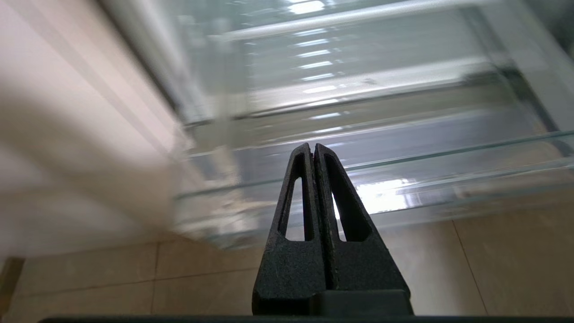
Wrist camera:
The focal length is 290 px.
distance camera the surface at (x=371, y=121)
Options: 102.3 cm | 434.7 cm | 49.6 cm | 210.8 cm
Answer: 49.6 cm
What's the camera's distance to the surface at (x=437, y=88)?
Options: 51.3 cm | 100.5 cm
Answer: 51.3 cm
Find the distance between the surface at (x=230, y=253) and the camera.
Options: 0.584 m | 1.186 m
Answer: 1.186 m
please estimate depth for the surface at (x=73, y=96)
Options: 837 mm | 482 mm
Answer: 482 mm
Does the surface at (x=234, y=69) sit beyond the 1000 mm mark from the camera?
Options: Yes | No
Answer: No
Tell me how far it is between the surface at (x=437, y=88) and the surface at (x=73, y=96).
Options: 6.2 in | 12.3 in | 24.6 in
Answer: 24.6 in
